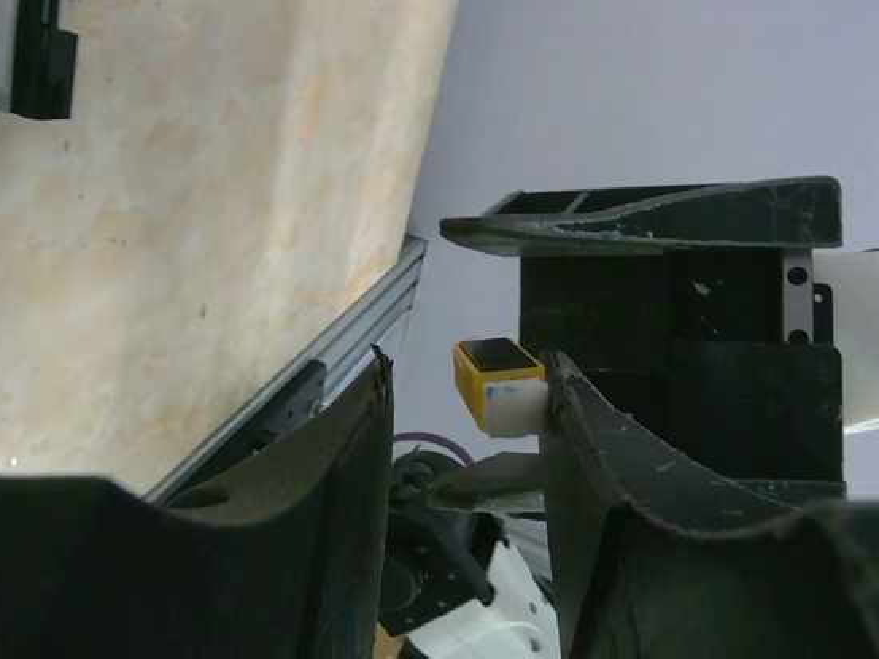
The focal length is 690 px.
How far left/right must the TCP travel to sit in line with the white pen located at (45, 46)? A rough figure will do. -> 106 mm to the left
